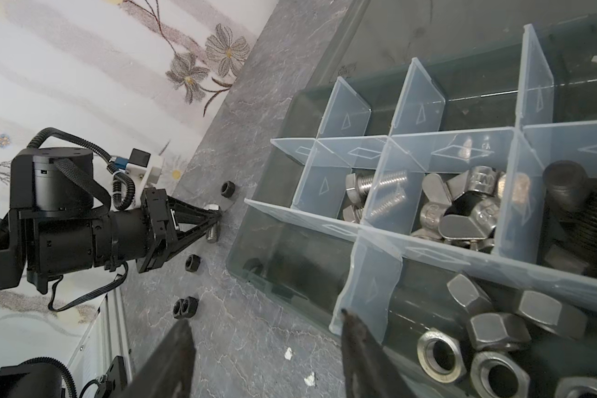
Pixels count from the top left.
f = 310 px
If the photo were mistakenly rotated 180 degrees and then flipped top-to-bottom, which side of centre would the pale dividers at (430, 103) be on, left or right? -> left
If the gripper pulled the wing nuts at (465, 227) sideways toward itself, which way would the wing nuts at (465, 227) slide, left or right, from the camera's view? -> left
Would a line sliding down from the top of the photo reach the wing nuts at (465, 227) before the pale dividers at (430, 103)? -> no
